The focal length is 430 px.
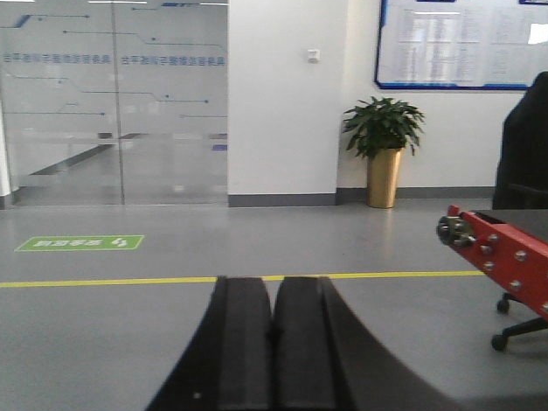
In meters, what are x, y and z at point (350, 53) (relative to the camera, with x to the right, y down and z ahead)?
(0.657, -1.314, 3.667)

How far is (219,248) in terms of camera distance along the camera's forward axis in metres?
2.785

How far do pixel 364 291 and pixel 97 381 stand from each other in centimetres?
136.2

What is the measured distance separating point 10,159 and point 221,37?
2.071 meters

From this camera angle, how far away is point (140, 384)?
1.526 meters

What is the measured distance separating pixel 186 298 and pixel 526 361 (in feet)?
5.006

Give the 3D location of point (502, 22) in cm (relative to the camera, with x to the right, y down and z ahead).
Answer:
(194.7, -156.1, 361.2)

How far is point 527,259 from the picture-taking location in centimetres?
71.2

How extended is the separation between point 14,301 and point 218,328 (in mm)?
2414

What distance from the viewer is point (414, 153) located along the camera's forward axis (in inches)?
156.28

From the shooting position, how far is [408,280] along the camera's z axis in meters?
2.471

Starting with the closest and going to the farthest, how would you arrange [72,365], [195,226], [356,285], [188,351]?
[188,351] → [72,365] → [356,285] → [195,226]

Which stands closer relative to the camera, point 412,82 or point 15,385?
point 15,385

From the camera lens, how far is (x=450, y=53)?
368.8cm

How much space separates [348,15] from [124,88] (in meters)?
1.960

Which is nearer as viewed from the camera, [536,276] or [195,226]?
[536,276]

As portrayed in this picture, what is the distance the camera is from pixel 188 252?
9.362 ft

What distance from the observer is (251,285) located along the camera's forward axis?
0.138 m

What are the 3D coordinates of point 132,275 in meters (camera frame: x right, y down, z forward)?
(-0.805, 0.400, 2.456)

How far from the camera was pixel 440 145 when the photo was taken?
4006mm

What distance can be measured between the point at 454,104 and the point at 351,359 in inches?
164.40

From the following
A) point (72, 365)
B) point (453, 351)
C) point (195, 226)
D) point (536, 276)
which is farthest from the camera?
point (195, 226)

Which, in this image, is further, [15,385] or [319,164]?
[319,164]
